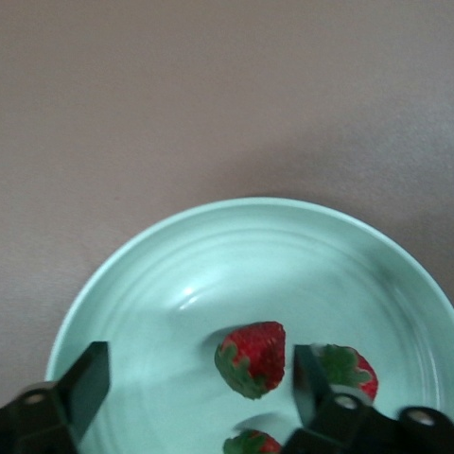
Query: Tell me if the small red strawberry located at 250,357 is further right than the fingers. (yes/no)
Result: Yes
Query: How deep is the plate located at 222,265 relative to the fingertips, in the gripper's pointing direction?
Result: 2.3cm
